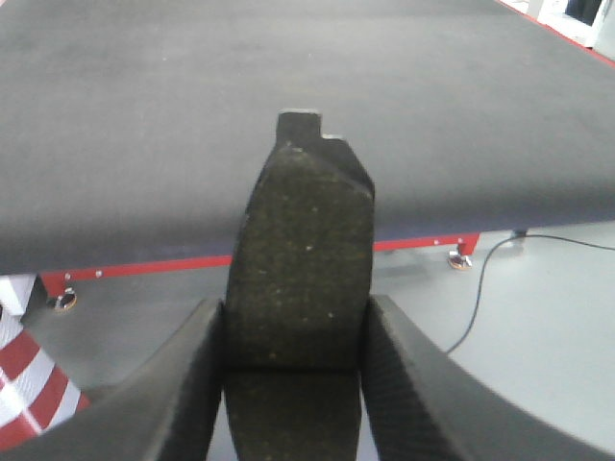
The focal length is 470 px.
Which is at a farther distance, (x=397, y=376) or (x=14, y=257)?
(x=14, y=257)

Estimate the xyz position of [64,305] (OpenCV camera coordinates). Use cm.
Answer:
(-66.5, 27.8, 138.0)

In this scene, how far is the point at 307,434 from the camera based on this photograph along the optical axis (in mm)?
117

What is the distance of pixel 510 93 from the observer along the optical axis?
81.7 centimetres

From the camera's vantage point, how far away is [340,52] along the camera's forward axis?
0.931 meters

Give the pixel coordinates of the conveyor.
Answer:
[144,114]

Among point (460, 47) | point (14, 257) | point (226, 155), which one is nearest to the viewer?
point (14, 257)

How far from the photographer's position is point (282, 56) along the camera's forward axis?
2.963ft

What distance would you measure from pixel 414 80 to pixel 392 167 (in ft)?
0.949

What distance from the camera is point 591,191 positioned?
63.6 cm

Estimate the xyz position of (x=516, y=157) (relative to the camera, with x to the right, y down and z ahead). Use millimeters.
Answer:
(305, -72, 658)

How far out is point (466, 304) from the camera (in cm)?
159.5

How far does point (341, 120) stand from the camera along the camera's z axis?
715mm

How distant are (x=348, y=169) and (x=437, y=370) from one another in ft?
0.155

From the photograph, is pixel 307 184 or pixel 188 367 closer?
pixel 188 367

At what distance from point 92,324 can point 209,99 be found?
75.8cm

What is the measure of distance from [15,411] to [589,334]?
5.191 ft

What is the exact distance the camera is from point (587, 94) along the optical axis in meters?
0.828
